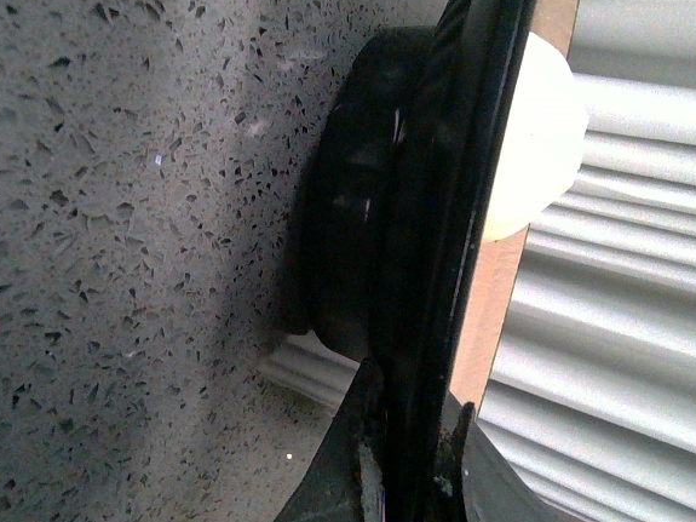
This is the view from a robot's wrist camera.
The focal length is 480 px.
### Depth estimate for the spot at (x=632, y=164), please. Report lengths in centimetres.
~54.6 centimetres

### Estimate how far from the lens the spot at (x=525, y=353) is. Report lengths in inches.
~25.0 inches

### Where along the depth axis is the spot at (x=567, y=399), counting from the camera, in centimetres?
~61.9 centimetres

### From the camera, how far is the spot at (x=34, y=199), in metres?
~0.067 metres

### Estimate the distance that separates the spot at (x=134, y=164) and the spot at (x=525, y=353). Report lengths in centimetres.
~63.0 centimetres

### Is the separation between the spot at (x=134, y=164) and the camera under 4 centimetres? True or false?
False

